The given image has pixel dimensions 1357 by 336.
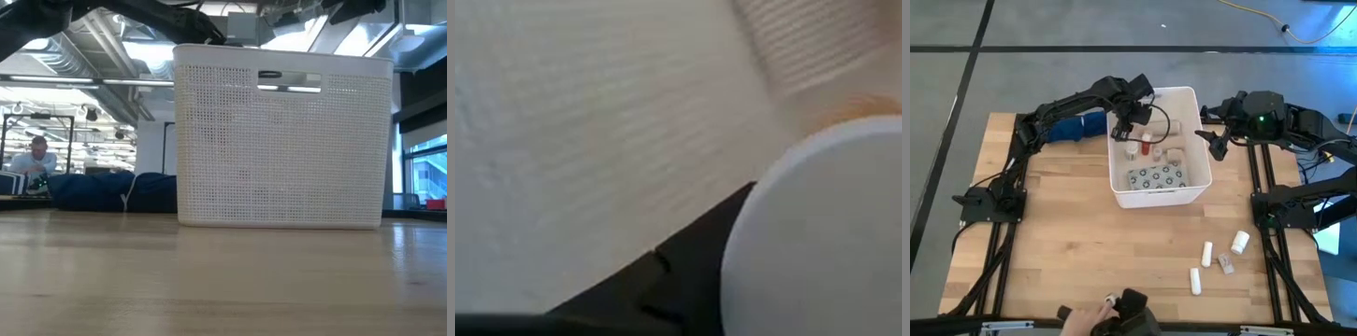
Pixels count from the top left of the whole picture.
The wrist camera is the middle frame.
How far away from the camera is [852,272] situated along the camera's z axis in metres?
0.072

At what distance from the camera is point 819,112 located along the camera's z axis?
22.1cm

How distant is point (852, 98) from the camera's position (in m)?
0.217

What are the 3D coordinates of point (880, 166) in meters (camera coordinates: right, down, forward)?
(0.026, 0.000, 0.069)

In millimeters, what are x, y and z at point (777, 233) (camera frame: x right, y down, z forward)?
(13, 9, 73)

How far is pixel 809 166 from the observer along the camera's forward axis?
0.235ft

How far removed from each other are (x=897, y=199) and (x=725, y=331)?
2.8 centimetres

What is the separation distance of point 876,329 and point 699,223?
0.032m

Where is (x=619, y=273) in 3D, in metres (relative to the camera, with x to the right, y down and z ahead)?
(-0.007, 0.013, 0.076)

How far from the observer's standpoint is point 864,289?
0.235ft

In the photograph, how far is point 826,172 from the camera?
71mm

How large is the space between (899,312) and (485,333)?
0.168ft

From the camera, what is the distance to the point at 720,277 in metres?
0.077

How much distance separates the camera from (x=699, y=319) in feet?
0.237

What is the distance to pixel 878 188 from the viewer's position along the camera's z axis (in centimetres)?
7.0
